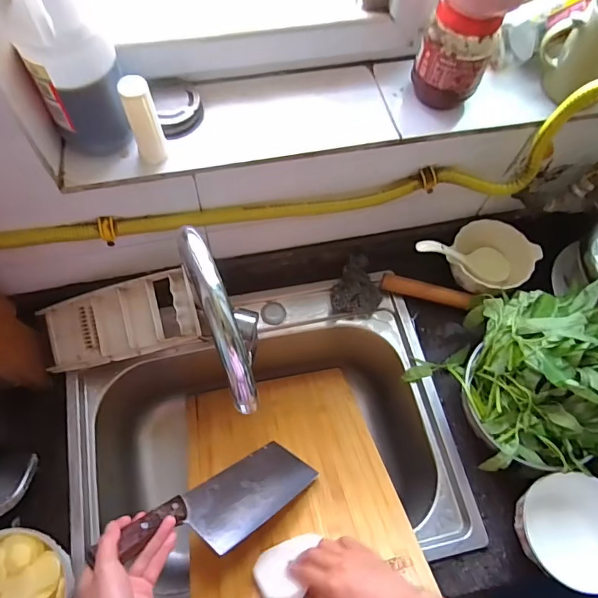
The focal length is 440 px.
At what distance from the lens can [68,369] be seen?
62.9 cm

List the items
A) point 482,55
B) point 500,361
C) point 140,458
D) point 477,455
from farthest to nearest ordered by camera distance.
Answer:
1. point 140,458
2. point 477,455
3. point 500,361
4. point 482,55

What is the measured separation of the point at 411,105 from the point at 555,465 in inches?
19.47

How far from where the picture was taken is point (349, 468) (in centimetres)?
65.2

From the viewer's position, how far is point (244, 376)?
0.37 m

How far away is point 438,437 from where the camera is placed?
0.64 metres

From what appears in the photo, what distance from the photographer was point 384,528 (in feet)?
1.88

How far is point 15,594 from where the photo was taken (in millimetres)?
457

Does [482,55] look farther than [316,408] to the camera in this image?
No

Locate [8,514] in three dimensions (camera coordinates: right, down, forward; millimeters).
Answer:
(-382, 284, 553)

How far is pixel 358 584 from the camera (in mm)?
443

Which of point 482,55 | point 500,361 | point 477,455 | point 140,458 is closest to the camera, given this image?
point 482,55

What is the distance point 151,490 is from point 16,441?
0.23 metres

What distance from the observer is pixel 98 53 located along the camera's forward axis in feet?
1.45

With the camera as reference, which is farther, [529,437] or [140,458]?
[140,458]

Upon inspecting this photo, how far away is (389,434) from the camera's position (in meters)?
0.79

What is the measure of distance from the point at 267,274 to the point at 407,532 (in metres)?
0.42

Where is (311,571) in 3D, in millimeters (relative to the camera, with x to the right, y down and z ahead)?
(14, 311, 483)

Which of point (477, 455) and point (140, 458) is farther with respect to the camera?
point (140, 458)

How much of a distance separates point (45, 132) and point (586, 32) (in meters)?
0.62

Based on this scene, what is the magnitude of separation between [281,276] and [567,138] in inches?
18.34

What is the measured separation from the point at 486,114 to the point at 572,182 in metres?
0.21

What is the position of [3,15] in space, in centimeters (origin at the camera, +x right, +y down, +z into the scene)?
(-26.4, -25.1, 41.0)
